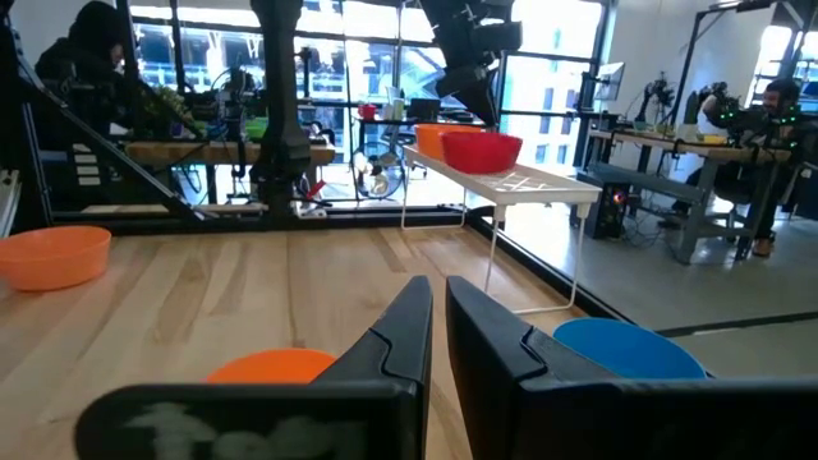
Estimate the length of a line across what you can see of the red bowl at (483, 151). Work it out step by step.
Real span ≈ 10.8 cm
Edge pixels: (441, 152), (519, 152)
Apparent span = 519 − 441 = 78 px
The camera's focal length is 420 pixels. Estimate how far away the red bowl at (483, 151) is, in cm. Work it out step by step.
Depth = focal length × real span ÷ apparent span = 420 × 10.8 ÷ 78 = 58.2 cm
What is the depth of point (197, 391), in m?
0.04
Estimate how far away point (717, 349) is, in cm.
203.7
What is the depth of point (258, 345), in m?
0.41
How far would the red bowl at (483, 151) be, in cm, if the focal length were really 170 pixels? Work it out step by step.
Depth = focal length × real span ÷ apparent span = 170 × 10.8 ÷ 78 = 23.5 cm
